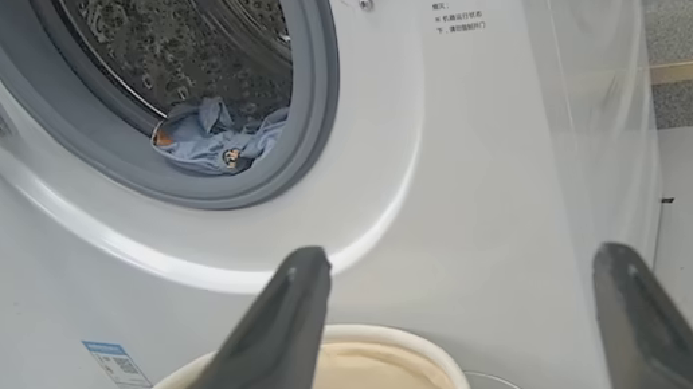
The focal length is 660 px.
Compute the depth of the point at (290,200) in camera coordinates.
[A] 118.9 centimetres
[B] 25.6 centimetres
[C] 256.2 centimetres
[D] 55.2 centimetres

D

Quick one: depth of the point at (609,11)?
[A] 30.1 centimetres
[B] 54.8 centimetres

B

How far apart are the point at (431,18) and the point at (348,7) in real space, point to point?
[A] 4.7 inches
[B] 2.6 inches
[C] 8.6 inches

B

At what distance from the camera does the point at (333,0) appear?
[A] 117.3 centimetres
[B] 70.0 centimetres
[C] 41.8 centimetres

C

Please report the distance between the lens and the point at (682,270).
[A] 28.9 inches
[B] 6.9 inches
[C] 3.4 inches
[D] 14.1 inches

A

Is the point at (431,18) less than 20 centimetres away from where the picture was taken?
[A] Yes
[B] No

B

